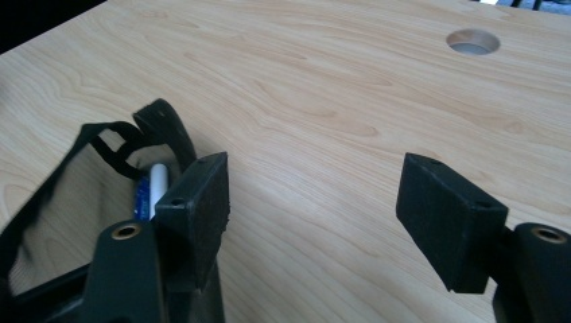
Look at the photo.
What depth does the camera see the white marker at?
Roughly 23.4 centimetres.
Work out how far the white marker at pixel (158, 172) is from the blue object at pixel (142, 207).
About 3.0 centimetres.
